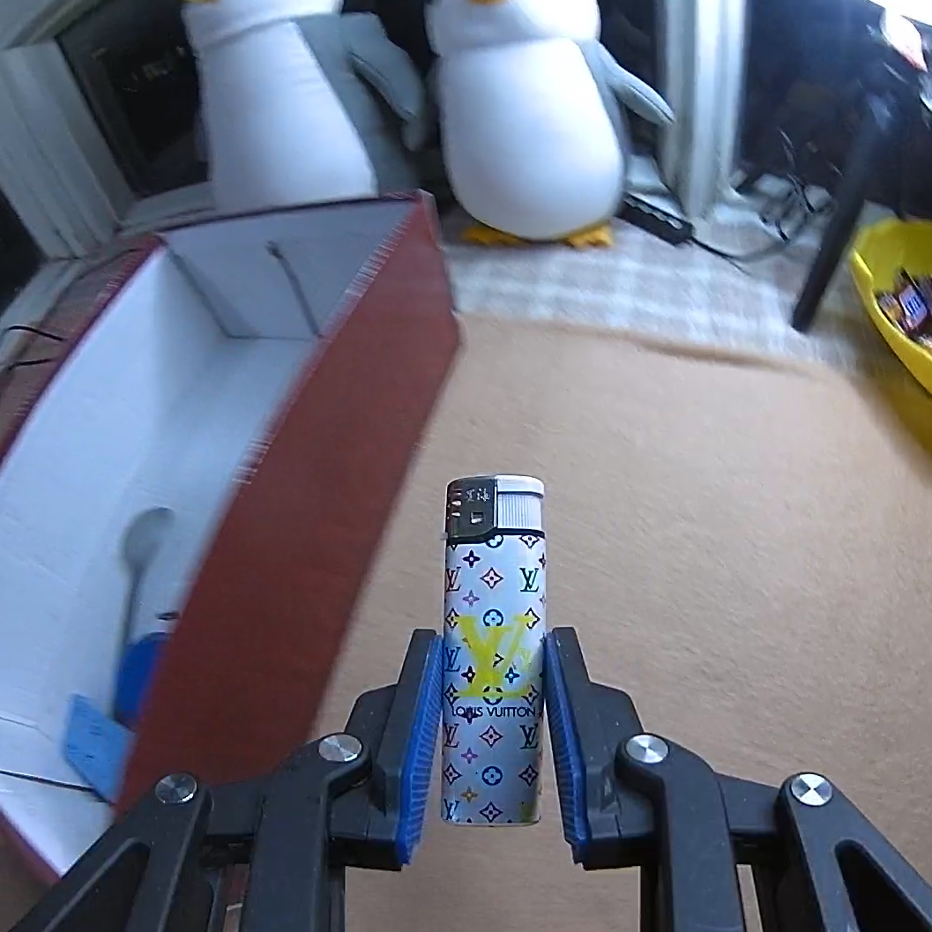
The patterned lighter measures 0.021m across.
